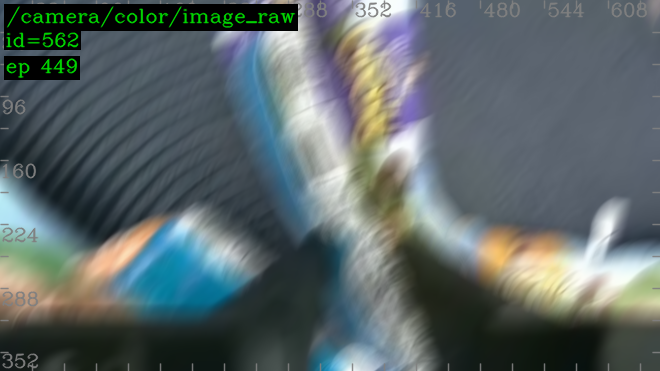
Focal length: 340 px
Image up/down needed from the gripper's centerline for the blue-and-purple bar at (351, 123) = up
